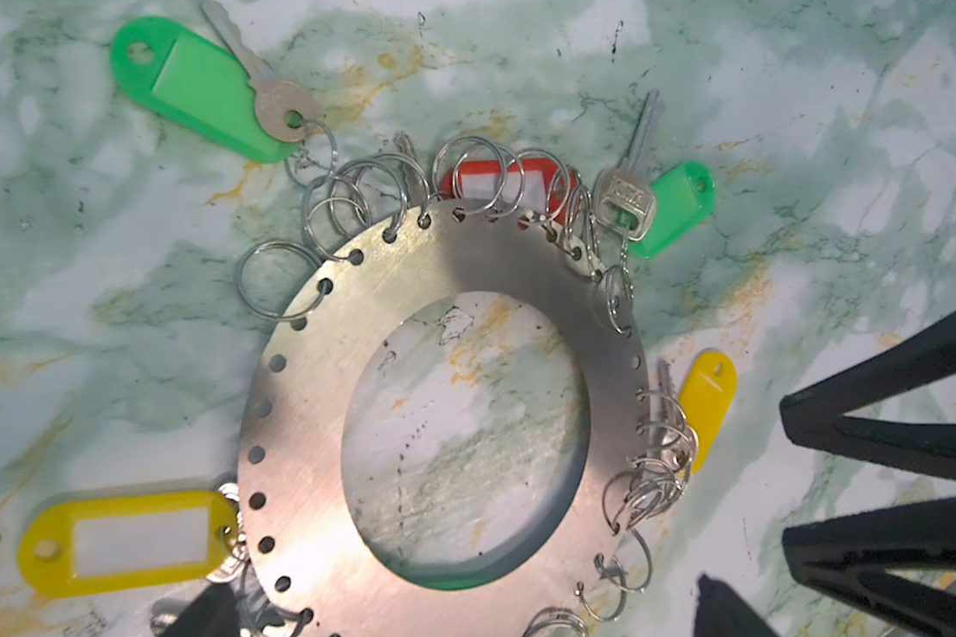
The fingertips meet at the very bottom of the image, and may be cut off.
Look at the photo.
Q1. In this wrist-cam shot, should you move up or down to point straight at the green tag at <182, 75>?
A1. up

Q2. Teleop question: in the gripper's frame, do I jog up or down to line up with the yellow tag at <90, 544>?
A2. down

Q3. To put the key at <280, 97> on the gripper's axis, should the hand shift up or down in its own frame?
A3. up

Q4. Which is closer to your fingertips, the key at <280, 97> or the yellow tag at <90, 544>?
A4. the yellow tag

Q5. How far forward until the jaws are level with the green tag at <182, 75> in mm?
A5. 93 millimeters

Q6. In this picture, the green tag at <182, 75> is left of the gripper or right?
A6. left

